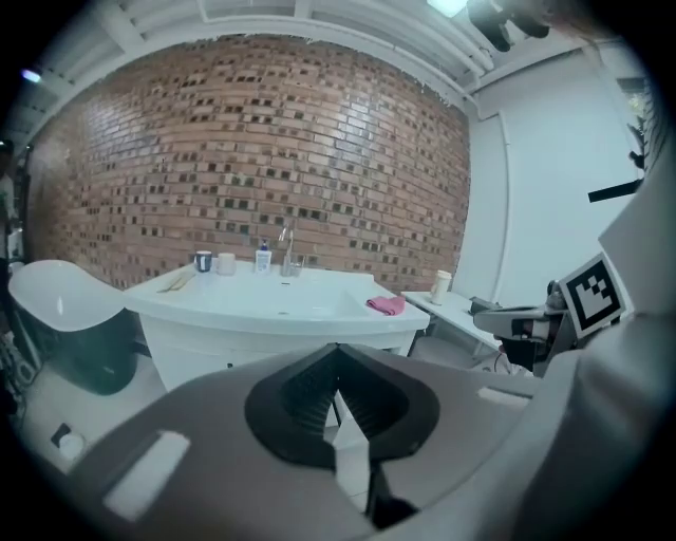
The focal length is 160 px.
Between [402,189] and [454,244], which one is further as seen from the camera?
[454,244]

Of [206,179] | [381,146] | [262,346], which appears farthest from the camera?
[381,146]

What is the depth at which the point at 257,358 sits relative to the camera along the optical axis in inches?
16.57

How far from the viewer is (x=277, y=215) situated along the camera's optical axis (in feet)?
2.512

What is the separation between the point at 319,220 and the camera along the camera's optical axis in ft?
2.733

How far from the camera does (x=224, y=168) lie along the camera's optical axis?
0.628 m

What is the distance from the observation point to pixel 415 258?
3.529ft

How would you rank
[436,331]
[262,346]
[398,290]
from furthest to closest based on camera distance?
[436,331] > [398,290] > [262,346]

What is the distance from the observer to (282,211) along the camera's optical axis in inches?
30.30

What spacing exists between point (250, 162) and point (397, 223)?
3.005 ft

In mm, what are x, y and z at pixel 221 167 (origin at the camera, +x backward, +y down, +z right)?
(-621, -519, -599)

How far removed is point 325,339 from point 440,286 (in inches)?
27.07

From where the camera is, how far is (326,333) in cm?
42.0

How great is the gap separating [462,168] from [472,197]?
0.269m

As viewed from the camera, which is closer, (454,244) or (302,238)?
(302,238)

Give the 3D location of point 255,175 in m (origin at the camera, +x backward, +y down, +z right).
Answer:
(-0.686, -0.473, -0.424)

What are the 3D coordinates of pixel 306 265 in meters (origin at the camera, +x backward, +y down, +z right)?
(-0.870, -0.019, -0.178)

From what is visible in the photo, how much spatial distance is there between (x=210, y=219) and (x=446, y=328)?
6.018 ft

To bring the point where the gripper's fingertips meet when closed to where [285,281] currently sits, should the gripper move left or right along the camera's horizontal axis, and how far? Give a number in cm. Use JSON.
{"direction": "left", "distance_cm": 26.1}

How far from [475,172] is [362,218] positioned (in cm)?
124.9

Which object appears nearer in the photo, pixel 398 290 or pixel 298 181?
pixel 298 181

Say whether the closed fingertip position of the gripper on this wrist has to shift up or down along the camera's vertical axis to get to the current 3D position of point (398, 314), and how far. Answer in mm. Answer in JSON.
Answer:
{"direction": "down", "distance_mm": 113}

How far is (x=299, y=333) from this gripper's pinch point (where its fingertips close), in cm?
33.1

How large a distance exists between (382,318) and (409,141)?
1.156 m

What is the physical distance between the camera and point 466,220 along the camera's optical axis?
116.9 cm

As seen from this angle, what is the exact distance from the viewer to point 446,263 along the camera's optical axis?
118.8 centimetres

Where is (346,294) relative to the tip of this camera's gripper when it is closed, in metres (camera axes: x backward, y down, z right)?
(-0.594, 0.059, 0.028)
